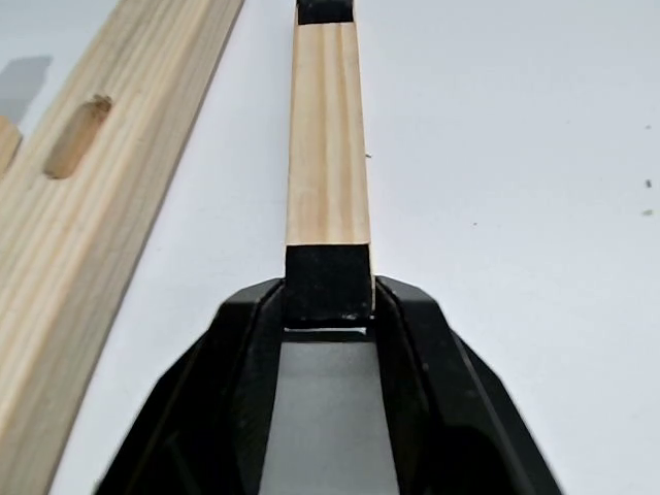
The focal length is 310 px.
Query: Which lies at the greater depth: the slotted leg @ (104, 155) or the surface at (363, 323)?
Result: slotted leg @ (104, 155)
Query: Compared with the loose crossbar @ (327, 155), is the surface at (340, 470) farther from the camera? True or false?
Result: False
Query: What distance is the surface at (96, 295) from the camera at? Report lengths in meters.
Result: 0.101
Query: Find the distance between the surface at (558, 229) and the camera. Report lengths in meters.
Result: 0.115
